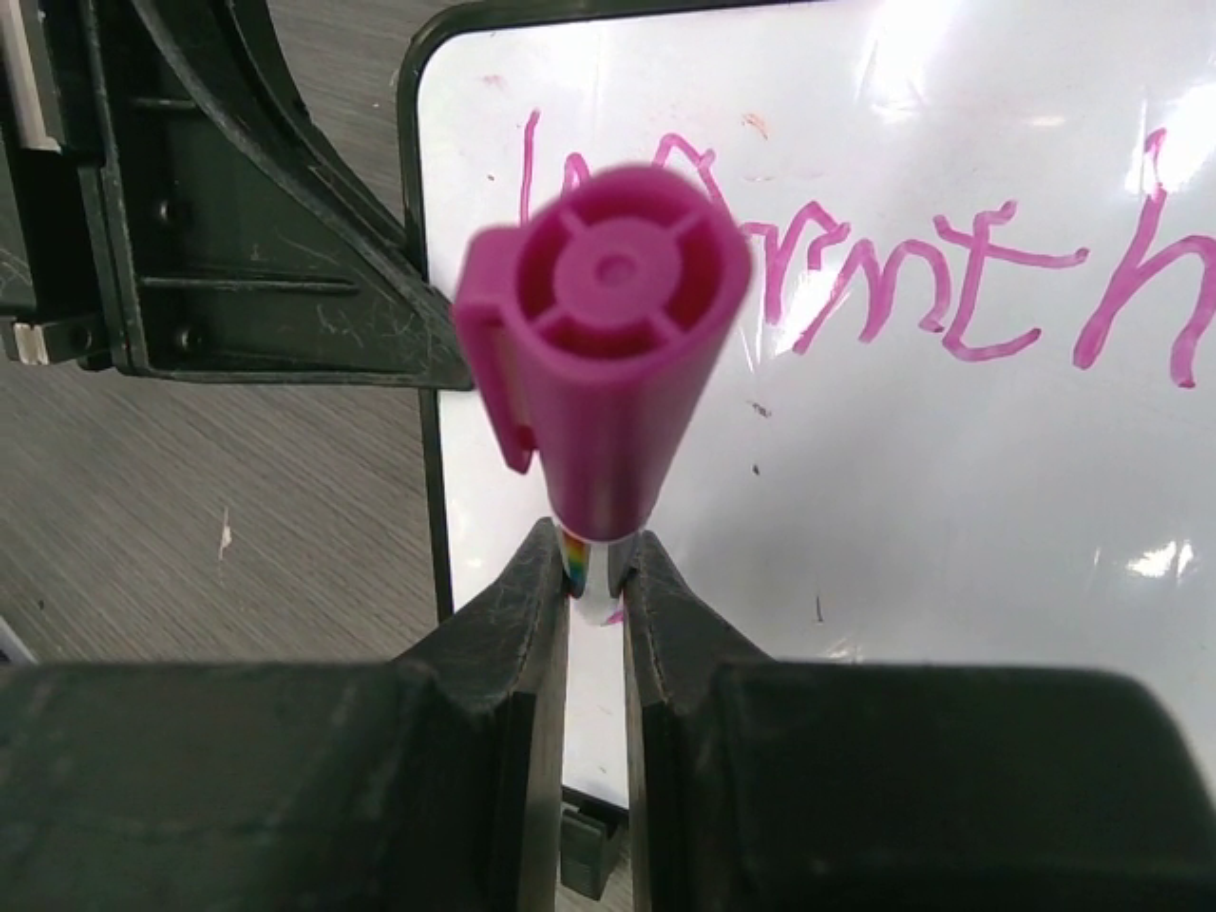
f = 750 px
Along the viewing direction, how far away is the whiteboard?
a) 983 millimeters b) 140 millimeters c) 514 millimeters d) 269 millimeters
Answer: b
